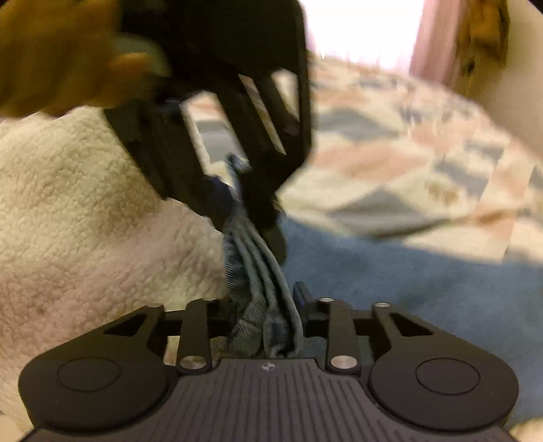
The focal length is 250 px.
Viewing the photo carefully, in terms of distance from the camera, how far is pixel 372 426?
3.6 cm

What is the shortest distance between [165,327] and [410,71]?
6.802ft

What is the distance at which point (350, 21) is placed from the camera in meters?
1.16

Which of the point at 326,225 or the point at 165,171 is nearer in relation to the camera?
the point at 165,171

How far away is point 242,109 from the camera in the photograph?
98 mm

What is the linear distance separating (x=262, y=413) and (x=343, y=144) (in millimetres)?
425

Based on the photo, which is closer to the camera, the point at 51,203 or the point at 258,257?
the point at 258,257

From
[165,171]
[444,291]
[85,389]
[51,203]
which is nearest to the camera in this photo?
[85,389]

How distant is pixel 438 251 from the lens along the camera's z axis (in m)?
0.24

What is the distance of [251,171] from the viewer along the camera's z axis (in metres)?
0.12

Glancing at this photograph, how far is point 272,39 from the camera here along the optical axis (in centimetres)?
7.1

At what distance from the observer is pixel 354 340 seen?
68mm

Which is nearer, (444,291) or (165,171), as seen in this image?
(165,171)

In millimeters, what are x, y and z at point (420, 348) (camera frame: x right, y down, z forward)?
(43, 33, 57)

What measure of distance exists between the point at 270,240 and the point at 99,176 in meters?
0.17

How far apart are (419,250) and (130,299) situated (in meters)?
0.27

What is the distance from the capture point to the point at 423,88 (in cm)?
86.7

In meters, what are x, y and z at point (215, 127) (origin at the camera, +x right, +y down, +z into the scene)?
(-0.088, -0.171, 0.389)

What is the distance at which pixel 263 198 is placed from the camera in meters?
0.13

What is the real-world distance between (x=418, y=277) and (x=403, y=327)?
0.559ft

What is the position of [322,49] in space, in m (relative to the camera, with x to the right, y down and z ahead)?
(0.345, -1.175, 1.318)

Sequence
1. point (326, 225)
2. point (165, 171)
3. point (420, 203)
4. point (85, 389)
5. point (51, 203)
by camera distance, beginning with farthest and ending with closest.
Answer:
point (420, 203) → point (326, 225) → point (51, 203) → point (165, 171) → point (85, 389)

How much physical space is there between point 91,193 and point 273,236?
0.562 ft
